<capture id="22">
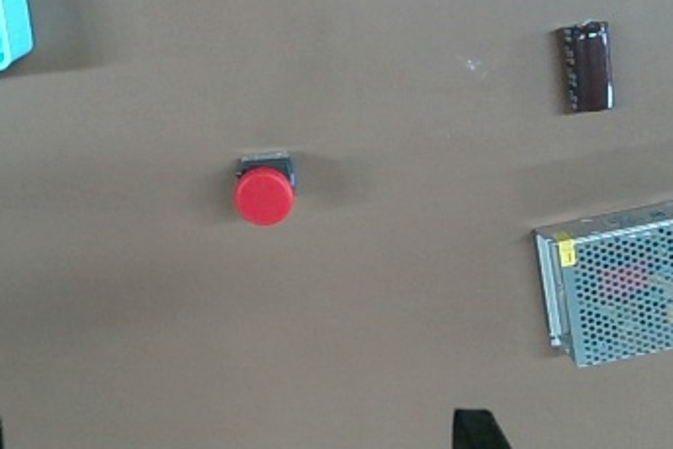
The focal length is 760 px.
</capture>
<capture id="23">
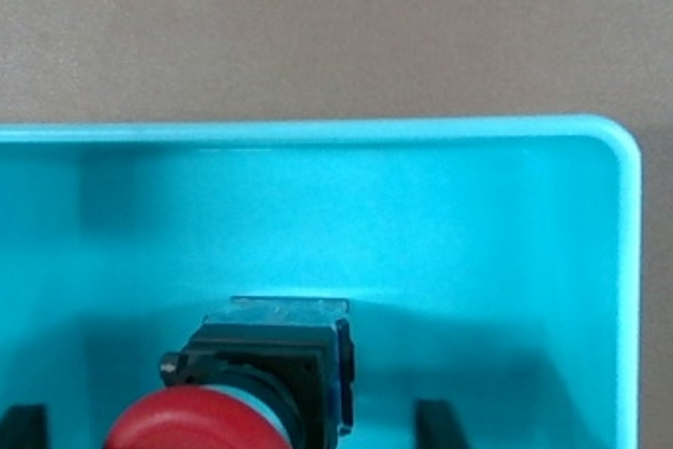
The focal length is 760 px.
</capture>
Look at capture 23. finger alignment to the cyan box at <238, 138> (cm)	right 0.3; up 6.6
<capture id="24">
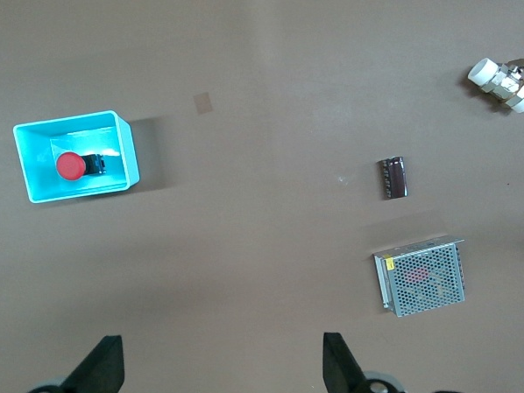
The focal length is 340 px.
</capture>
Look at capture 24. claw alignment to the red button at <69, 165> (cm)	left 22.8; up 10.1
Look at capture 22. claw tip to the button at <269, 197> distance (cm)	33.2
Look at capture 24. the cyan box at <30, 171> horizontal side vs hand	left
